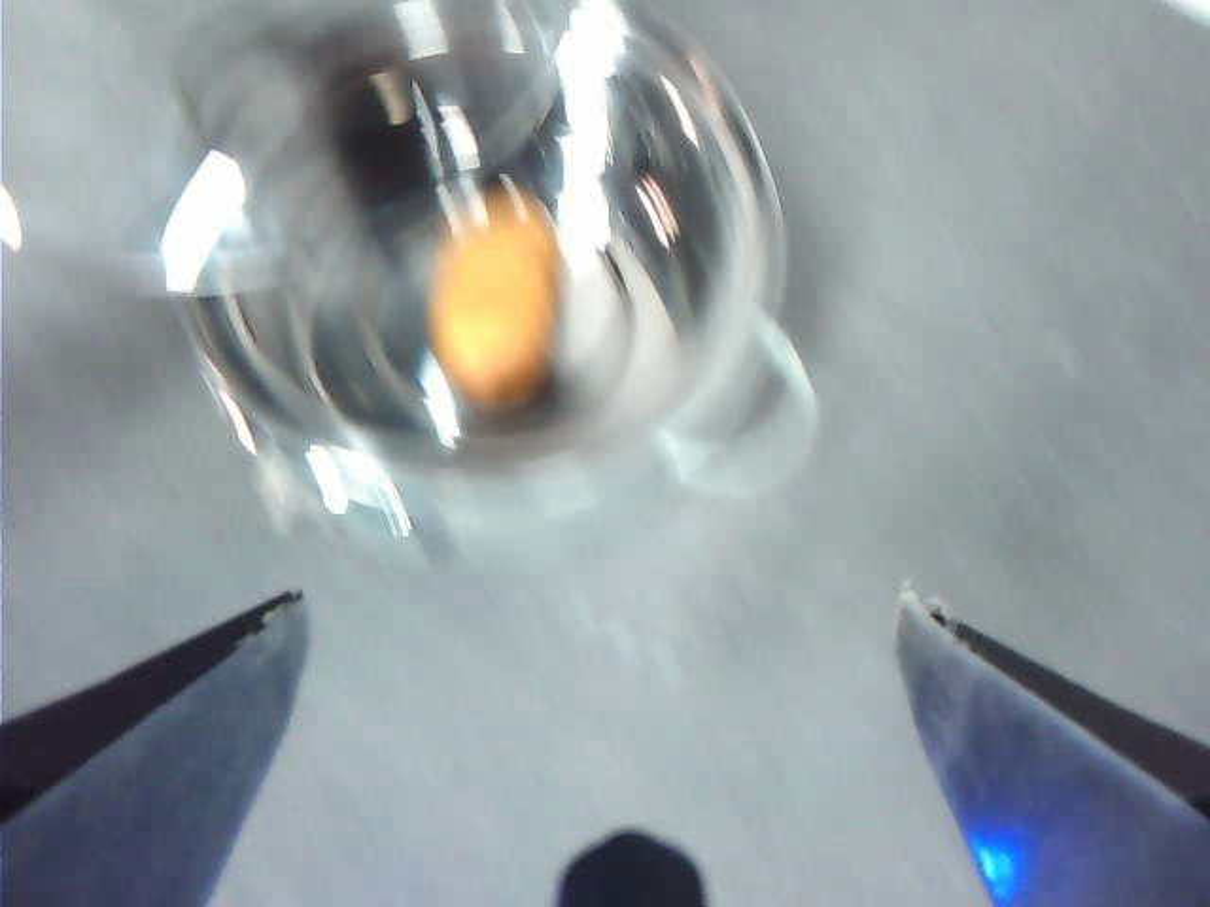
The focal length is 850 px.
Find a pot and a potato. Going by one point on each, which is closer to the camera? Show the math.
Pot: pixel (643, 378), depth ≈ 43.3 cm
Potato: pixel (496, 305), depth ≈ 38.3 cm
Comparison: 38.3 < 43.3
Closer to the camera: potato
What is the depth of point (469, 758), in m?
0.083
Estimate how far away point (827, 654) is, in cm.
44.4
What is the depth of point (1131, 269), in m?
0.508
